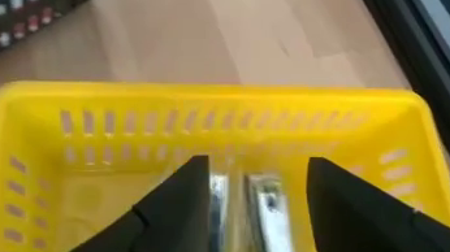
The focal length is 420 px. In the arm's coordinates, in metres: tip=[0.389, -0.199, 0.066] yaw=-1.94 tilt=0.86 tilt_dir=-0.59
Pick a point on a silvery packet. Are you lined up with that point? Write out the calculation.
Silvery packet: at (271, 250)
Going straight down, the gripper lands at: (201, 228)
Offset right in the image ≈ 0.026 m
Offset up in the image ≈ -0.009 m
Image right, in the arm's axes = (cos(yaw), sin(yaw)) = (cos(-1.94), sin(-1.94)) = (-0.361, -0.933)
Image up, in the arm's axes = (-sin(yaw), cos(yaw)) = (0.933, -0.361)
Move = offset right × image right + offset up × image up = 0.026 × (-0.361, -0.933) + (-0.009) × (0.933, -0.361) = (-0.018, -0.021) m
Target = tip + move = (0.389, -0.199) + (-0.018, -0.021) = (0.371, -0.220) m
Distance to move = √((-0.018)² + (-0.021)²) = 0.028 m
Lined up (within 0.02 m)? 0.028 ≥ 0.02, so no
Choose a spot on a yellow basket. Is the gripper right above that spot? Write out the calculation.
Yellow basket: at (31, 150)
Going straight down, the gripper lands at: (201, 228)
Offset right in the image ≈ -0.065 m
Offset up in the image ≈ 0.015 m
Image right, in the arm's axes = (cos(yaw), sin(yaw)) = (cos(-1.94), sin(-1.94)) = (-0.361, -0.933)
Image up, in the arm's axes = (-sin(yaw), cos(yaw)) = (0.933, -0.361)
Move = offset right × image right + offset up × image up = -0.065 × (-0.361, -0.933) + 0.015 × (0.933, -0.361) = (0.037, 0.055) m
Target = tip + move = (0.389, -0.199) + (0.037, 0.055) = (0.426, -0.144) m
Distance to move = √(0.037² + 0.055²) = 0.066 m
Lined up (within 0.02 m)? 0.066 ≥ 0.02, so no
